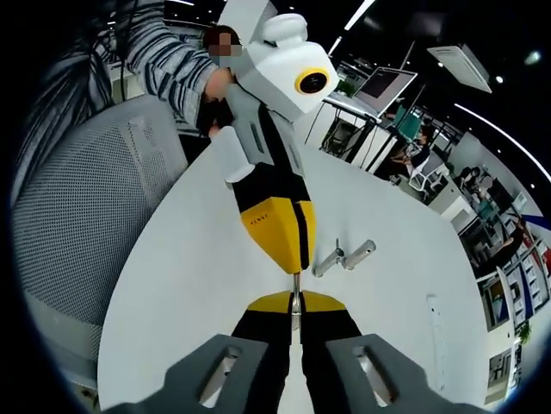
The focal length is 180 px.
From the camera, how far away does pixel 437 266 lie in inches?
15.48

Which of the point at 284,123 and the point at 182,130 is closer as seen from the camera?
the point at 284,123

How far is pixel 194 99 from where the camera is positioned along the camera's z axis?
0.433 ft

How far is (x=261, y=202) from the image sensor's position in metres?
0.101

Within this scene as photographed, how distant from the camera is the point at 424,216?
22.61 inches

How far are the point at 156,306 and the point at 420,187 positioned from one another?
2.808 m

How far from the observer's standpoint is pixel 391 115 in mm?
1577

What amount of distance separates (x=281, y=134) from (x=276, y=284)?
0.595 feet

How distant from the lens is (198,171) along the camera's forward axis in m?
0.310

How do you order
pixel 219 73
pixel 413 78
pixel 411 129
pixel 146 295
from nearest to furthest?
pixel 219 73
pixel 146 295
pixel 413 78
pixel 411 129

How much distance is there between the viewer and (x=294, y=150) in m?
0.154

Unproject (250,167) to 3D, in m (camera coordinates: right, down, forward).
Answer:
(-0.021, -0.024, 0.098)

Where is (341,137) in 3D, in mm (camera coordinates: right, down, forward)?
(828, -1116, 2530)

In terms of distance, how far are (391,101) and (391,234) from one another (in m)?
0.439

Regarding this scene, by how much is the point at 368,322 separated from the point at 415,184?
2.539 meters

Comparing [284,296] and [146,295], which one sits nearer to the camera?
[284,296]

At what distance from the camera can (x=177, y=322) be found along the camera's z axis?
0.147 m

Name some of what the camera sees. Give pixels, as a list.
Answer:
- cotter pin (294, 296)
